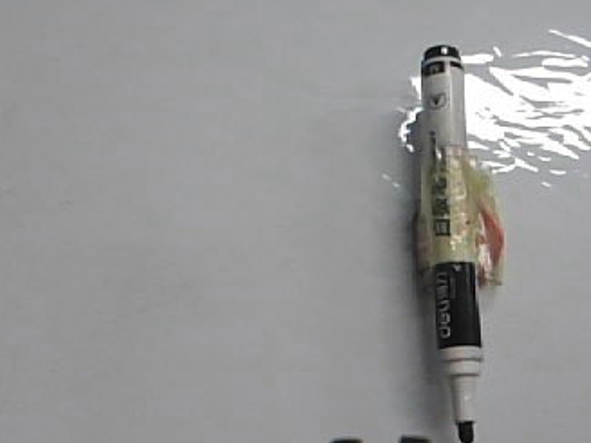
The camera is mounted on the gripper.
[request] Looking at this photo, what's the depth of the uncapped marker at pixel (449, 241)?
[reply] 0.286 m
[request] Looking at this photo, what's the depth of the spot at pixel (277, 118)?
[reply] 0.335 m
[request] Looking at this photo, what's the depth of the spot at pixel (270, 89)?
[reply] 0.339 m
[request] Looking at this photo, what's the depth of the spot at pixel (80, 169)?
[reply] 0.330 m
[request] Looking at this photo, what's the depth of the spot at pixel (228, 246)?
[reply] 0.317 m
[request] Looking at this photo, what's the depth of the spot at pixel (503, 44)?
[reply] 0.341 m
